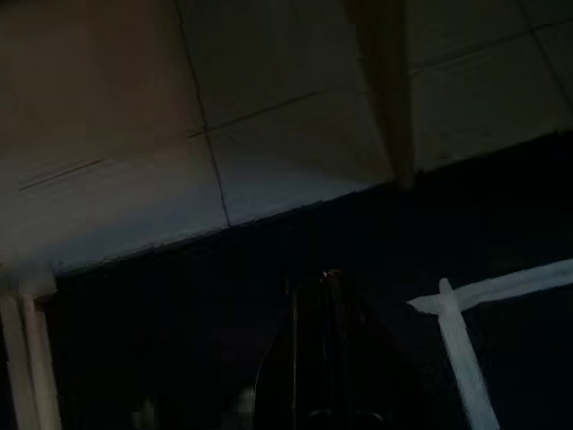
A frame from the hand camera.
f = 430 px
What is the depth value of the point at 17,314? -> 19.8 inches
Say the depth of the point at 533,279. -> 16.2 inches
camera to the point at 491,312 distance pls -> 16.2 inches
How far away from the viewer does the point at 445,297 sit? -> 16.5 inches
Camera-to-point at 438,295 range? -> 16.6 inches
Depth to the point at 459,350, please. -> 16.2 inches
